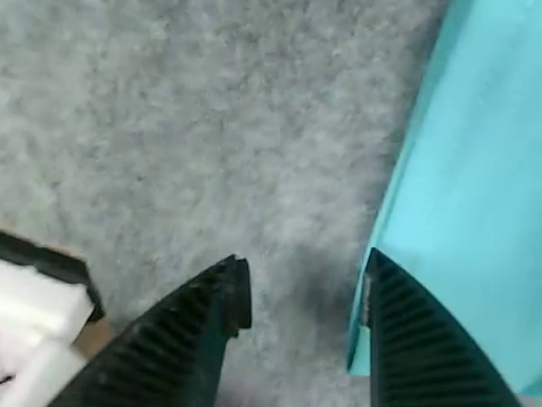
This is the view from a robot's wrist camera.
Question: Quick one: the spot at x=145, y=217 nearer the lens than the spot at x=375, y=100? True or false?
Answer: false

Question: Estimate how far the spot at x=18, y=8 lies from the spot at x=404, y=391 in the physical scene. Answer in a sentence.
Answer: It's about 11.4 cm.

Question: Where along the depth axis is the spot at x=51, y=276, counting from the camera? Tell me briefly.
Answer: Approximately 15.2 cm.

